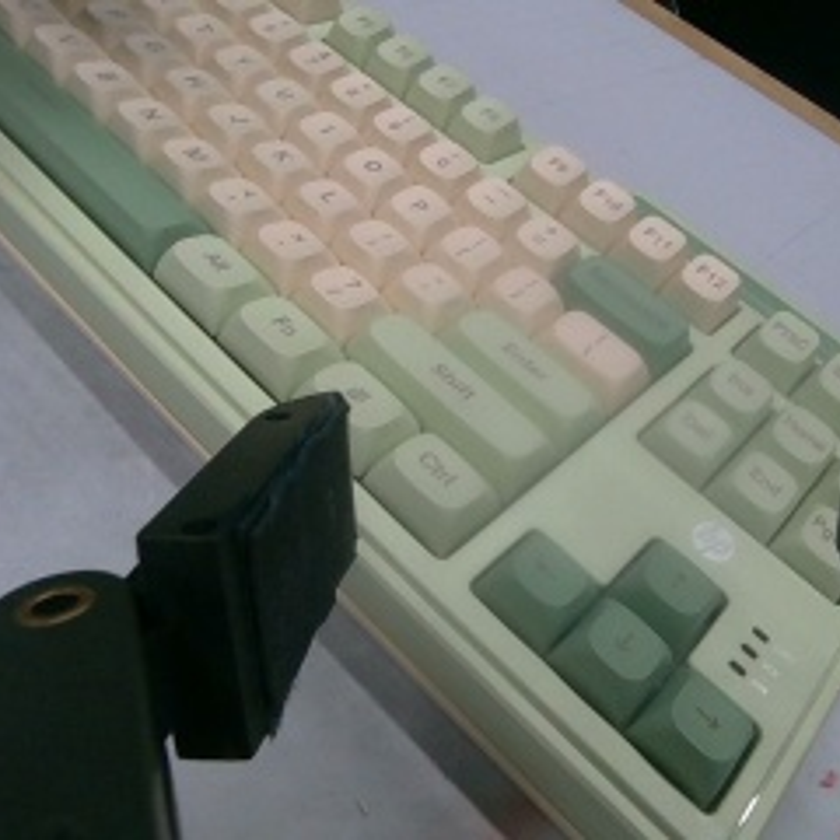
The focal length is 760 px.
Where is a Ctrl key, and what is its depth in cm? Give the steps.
Pixel: (421, 481)
Endpoints: (395, 453), (472, 529)
Size in the image = √((472 − 395)² + (529 − 453)²) = 108 px
Real size ≈ 2.1 cm
Depth = focal length × real size ÷ size in the image = 760 × 2.1 ÷ 108 = 14.8 cm
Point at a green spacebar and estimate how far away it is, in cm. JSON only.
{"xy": [124, 197], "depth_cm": 17.3}
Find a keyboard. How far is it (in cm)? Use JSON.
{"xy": [295, 215], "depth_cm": 19.1}
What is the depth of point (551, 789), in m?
0.133
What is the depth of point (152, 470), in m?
0.162
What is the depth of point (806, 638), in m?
0.157
